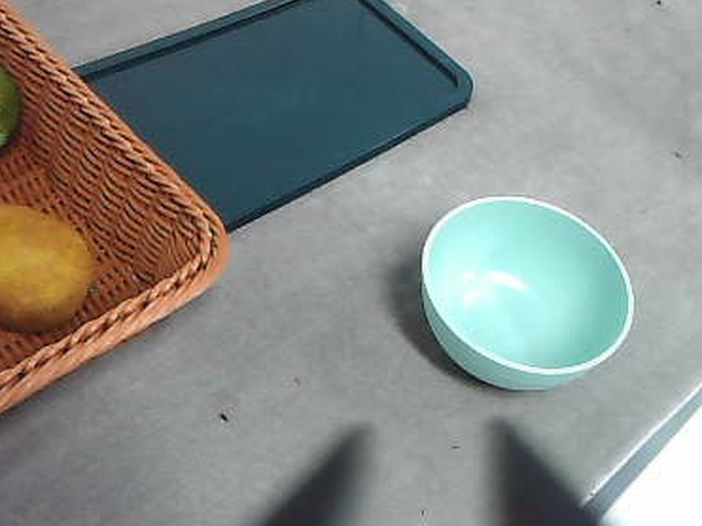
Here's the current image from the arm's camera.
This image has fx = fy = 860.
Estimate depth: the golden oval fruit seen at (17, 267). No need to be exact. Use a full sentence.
The golden oval fruit seen at (17, 267) sits 43 cm from the camera.
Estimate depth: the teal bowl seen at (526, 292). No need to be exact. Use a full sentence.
The teal bowl seen at (526, 292) sits 53 cm from the camera.
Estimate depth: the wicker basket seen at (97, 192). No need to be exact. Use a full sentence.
The wicker basket seen at (97, 192) sits 49 cm from the camera.
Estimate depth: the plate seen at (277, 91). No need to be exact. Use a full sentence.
The plate seen at (277, 91) sits 60 cm from the camera.
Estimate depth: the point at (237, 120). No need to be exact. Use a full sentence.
The point at (237, 120) sits 58 cm from the camera.
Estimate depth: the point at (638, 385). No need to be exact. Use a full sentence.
The point at (638, 385) sits 50 cm from the camera.
